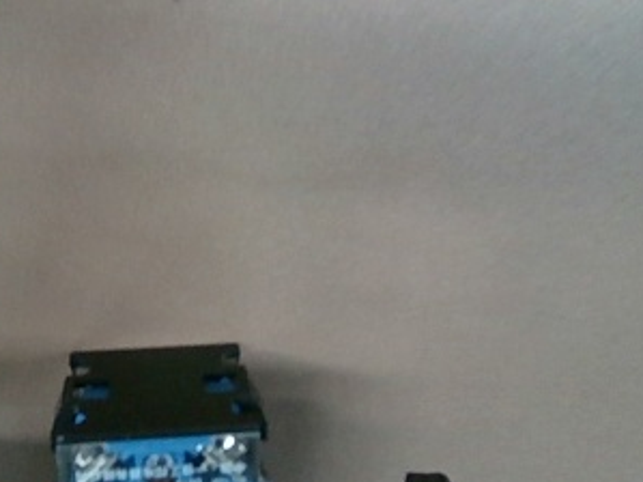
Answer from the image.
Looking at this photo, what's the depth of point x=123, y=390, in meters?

0.145 meters, roughly.

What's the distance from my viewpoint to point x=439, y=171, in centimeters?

The depth is 15.4 centimeters.

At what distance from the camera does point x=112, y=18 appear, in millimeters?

Roughly 130 millimeters.

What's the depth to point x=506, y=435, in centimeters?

About 18.1 centimeters.

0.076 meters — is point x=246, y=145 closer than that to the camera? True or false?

false

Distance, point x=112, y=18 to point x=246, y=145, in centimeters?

Around 3.1 centimeters, point to point.

